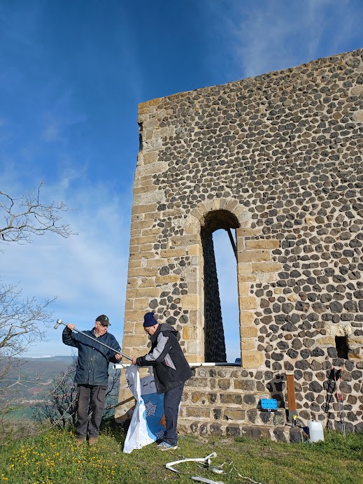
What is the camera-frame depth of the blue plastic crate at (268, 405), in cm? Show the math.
Opposite edges: (258, 404), (277, 404)
Physical span across the view: about 31.6 cm
Span in pixels = 277 - 258 = 19 px
Focal length: about 350 px
Distance = focal length * physical span / span in pixels = 350 * 31.6 / 19 = 582.1 cm
